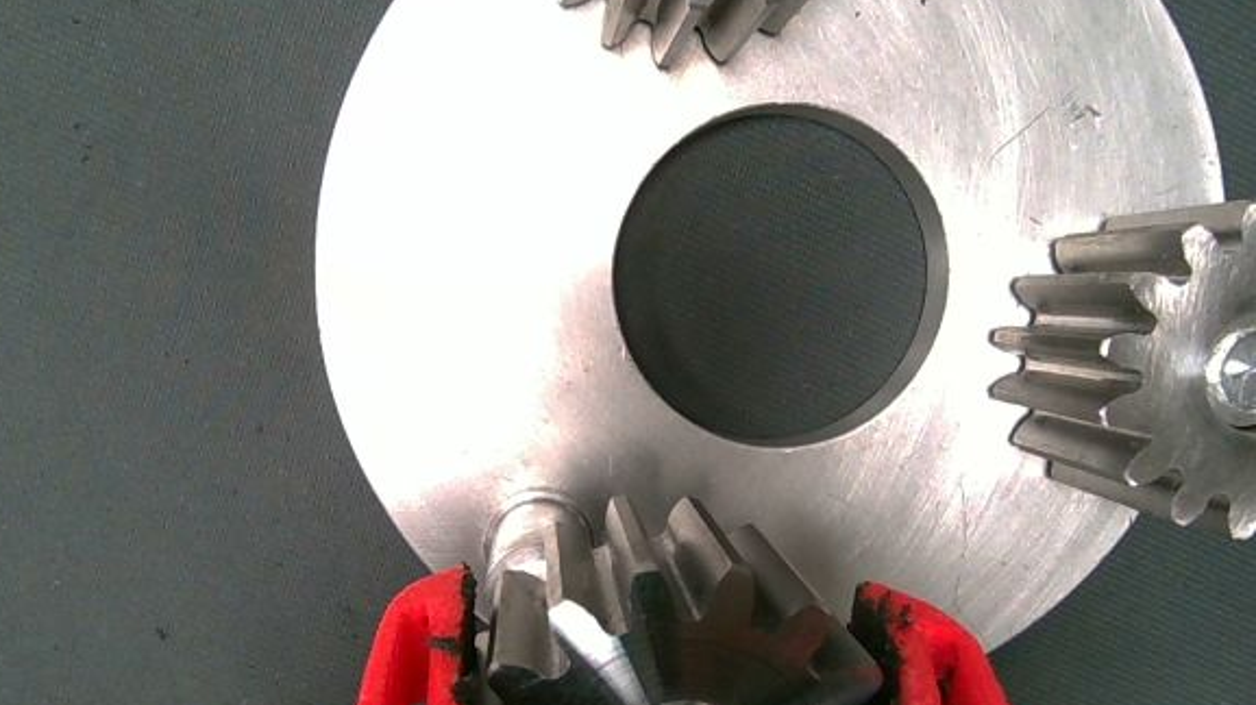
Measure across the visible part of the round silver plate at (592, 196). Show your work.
Real size: about 11.3 cm
Edges: (329, 160), (1047, 261)
Apparent size = sqrt((1047 - 329)^2 + (261 - 160)^2) = 725 px
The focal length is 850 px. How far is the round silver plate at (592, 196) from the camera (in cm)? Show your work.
Distance from the camera = focal length * real size / apparent size = 850 * 11.3 / 725 = 13.2 cm
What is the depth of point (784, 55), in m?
0.129
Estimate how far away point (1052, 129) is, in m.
0.132
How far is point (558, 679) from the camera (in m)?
0.078
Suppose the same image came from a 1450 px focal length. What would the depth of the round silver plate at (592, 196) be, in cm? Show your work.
Distance from the camera = focal length * real size / apparent size = 1450 * 11.3 / 725 = 22.6 cm
